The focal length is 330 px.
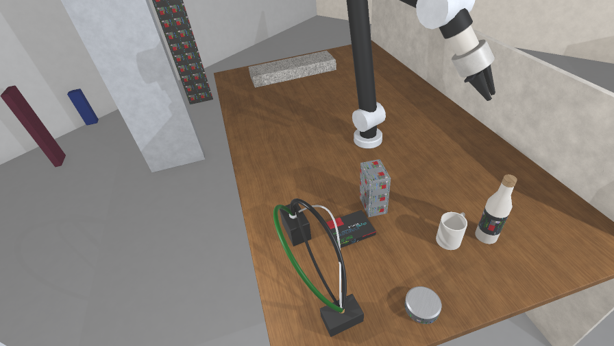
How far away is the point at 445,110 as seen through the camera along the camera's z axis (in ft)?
4.952

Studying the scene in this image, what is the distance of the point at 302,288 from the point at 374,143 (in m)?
0.667

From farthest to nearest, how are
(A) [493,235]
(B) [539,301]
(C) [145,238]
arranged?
(C) [145,238] > (A) [493,235] > (B) [539,301]

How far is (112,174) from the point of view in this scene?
8.109 feet

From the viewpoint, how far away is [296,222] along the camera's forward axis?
3.261 feet

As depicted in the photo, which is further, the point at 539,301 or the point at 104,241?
the point at 104,241

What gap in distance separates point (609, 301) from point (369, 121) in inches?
38.24

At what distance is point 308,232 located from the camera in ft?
3.317

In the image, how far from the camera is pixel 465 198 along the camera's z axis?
3.643 ft

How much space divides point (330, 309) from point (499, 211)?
1.684 ft

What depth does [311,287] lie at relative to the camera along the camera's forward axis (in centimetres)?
72.3

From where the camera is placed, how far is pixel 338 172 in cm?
126.1

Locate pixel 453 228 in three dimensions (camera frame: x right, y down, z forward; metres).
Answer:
(0.437, 0.165, 0.995)

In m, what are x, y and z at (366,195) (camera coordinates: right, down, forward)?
(0.189, 0.072, 1.048)

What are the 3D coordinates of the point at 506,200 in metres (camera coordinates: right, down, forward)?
(0.517, 0.070, 0.867)

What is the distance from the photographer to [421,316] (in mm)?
800

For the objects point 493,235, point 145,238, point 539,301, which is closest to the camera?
point 539,301

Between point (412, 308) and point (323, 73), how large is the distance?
142.8cm

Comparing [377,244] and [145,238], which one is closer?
[377,244]

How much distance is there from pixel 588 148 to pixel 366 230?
0.711m

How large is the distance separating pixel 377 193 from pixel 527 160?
629mm

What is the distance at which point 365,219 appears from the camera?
3.461ft
